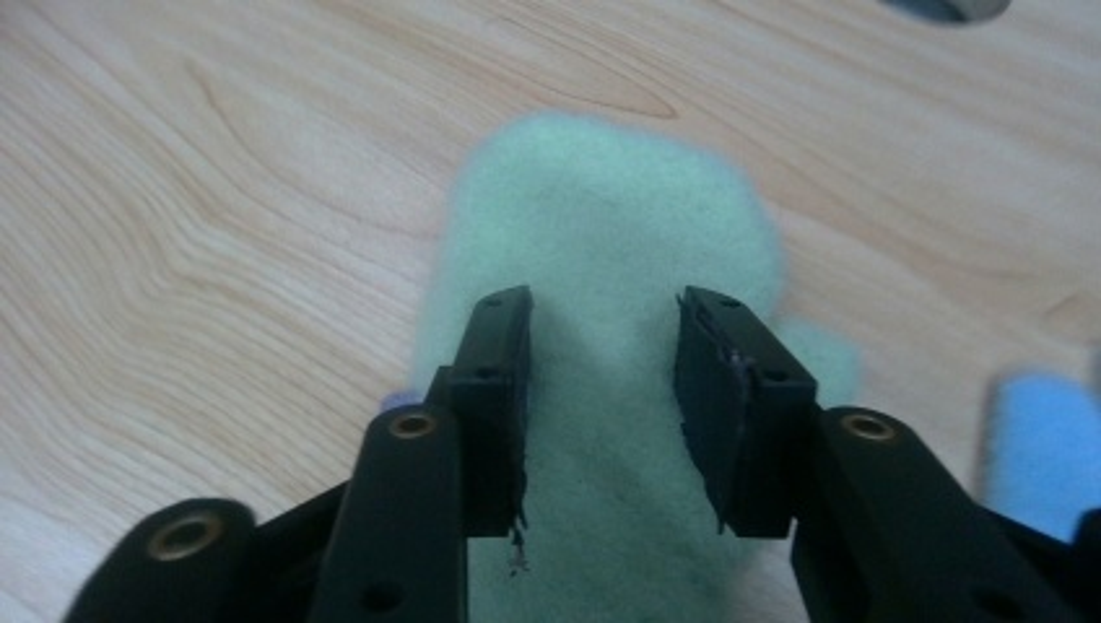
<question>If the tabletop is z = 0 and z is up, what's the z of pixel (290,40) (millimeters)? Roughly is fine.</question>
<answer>Approximately 0 mm.</answer>
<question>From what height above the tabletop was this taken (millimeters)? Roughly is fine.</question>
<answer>Approximately 114 mm.</answer>
